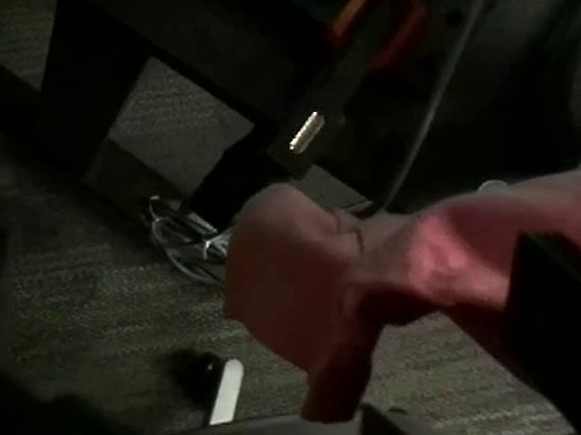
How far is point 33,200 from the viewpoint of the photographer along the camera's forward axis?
3.910 ft

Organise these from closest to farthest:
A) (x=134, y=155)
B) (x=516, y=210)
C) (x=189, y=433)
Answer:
(x=516, y=210) → (x=189, y=433) → (x=134, y=155)

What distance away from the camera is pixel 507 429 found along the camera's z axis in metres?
1.36

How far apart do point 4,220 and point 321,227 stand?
3.104ft

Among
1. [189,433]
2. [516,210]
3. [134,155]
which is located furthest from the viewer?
[134,155]

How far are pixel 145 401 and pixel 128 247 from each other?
0.20 m

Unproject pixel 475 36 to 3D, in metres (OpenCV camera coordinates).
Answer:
(0.081, -0.082, 0.441)

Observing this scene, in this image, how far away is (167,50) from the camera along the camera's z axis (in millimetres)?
402

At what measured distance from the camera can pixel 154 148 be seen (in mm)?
1236

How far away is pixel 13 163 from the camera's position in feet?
3.89

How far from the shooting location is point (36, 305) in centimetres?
118.4

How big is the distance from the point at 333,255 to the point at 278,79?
147 mm

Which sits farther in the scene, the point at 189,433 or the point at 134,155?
the point at 134,155

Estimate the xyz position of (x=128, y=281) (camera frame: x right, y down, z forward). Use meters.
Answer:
(-0.212, 0.086, 1.222)

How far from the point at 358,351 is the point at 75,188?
1.02m

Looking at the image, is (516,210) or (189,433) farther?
(189,433)

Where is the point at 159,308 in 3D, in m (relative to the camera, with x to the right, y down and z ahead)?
(-0.171, 0.120, 1.231)

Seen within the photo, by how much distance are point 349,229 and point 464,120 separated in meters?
0.15

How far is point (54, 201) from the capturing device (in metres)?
1.20

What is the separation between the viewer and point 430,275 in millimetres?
218

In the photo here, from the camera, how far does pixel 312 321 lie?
0.937 feet
